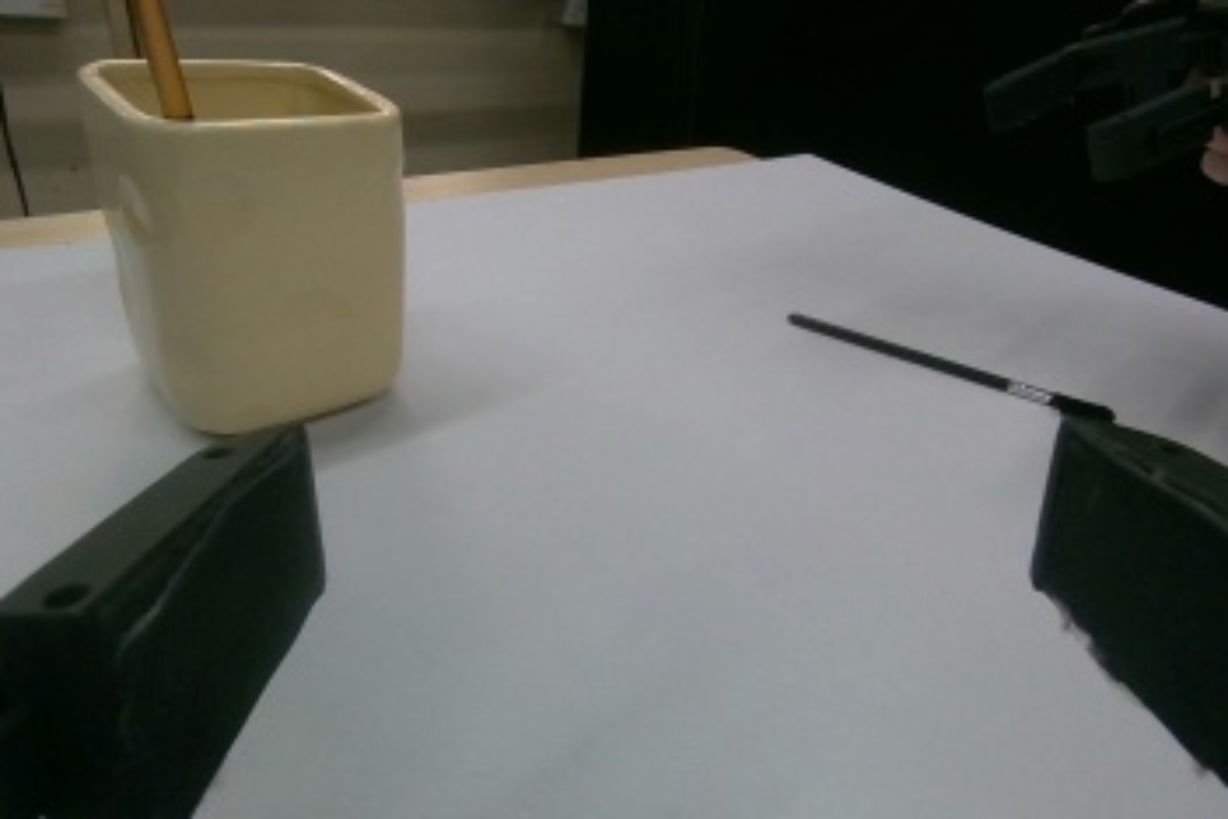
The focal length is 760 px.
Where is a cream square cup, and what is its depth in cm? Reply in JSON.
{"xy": [250, 194], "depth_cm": 22.0}
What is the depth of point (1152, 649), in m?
0.068
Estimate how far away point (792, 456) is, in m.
0.306
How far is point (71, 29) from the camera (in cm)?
116.3
